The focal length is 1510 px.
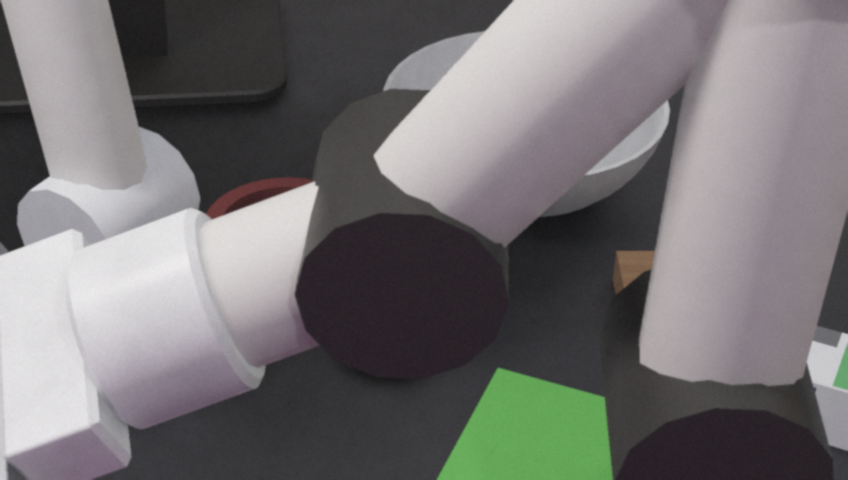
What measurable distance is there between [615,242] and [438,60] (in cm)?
17.6

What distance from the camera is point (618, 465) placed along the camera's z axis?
0.510 meters

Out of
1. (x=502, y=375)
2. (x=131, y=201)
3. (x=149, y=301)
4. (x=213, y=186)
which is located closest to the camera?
(x=149, y=301)

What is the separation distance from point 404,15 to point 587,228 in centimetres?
29.4

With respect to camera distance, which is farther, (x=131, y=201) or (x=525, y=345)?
(x=525, y=345)

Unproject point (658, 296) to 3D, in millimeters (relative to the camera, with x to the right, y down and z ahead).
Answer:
(78, 19, 504)

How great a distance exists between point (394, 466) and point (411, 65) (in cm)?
31.1

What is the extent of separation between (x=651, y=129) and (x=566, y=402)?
22.4 centimetres

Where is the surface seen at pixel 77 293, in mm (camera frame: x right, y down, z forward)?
(-124, 19, 538)

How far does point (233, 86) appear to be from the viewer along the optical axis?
40.77 inches

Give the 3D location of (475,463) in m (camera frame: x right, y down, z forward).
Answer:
(0.026, 0.112, 0.757)

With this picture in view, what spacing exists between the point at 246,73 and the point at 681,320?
1.997 feet

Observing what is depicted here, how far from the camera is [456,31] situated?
1.126 m

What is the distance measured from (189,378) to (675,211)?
18.3cm

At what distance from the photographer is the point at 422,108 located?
512mm

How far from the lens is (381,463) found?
2.500 ft

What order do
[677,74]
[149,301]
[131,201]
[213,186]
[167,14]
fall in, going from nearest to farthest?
[677,74]
[149,301]
[131,201]
[213,186]
[167,14]

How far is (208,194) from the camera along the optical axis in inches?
37.34

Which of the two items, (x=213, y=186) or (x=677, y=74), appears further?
(x=213, y=186)

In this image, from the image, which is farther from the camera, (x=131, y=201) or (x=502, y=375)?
(x=502, y=375)

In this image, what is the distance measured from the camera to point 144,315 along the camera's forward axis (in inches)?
20.90

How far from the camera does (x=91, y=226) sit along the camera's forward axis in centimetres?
70.9

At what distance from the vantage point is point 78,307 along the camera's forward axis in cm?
53.6
